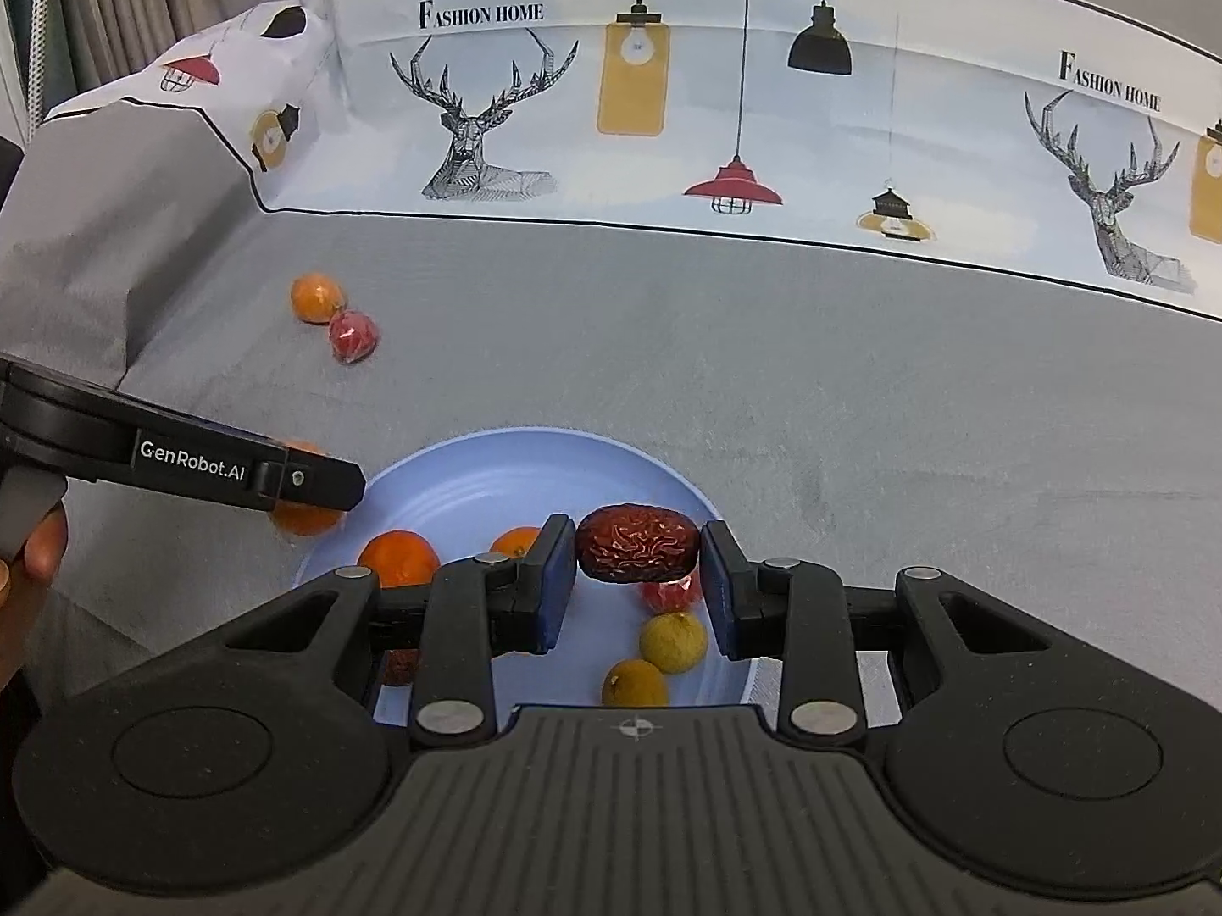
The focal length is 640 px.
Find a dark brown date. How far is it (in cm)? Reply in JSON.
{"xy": [623, 541], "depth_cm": 13.6}
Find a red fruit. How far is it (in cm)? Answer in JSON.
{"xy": [354, 335], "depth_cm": 37.4}
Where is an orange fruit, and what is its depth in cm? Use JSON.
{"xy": [401, 557], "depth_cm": 25.3}
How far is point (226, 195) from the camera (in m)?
0.460
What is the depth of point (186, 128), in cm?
40.5
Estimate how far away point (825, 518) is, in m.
0.297
